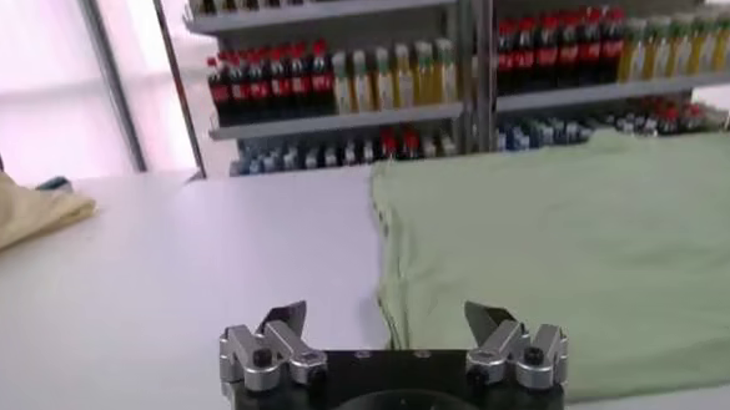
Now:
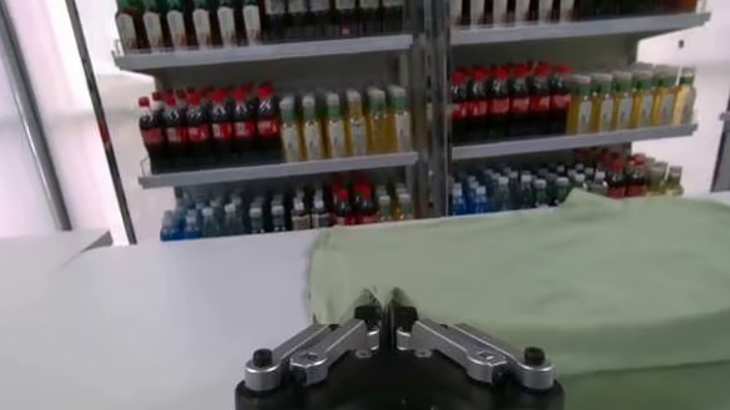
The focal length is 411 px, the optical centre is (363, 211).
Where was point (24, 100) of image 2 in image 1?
[106, 64]
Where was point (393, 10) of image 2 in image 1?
out of view
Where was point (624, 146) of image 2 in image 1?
[683, 94]
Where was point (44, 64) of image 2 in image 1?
[120, 30]
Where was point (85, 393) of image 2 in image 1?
[212, 266]
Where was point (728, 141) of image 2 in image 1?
out of view
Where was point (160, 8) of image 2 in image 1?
out of view
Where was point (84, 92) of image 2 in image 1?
[155, 55]
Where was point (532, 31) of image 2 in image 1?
out of view
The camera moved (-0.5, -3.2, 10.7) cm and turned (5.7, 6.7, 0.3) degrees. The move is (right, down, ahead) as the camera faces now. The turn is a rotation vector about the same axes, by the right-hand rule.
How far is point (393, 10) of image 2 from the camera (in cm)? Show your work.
Match in image 1: out of view, so can't triangulate
Estimated depth ≈ 125.6 cm
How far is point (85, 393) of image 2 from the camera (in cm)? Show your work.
Match in image 1: (212, 266)
Lens distortion: small
Corrected for the turn = (212, 266) rotated by (-5.7, -6.7, -0.3) degrees = (152, 313)
Parallax in y = 313 - 393 = -80 px
Pixels from centre = 313 - 211 = 102 px
Depth = (focal length * move down - pixels from centre * move ahead) / parallax = (411 * (-3.2) - 102 * 10.7) / (-80) = (-1315.2 - 1091.4) / (-80) = -2406.6 / (-80) = 30.1 cm
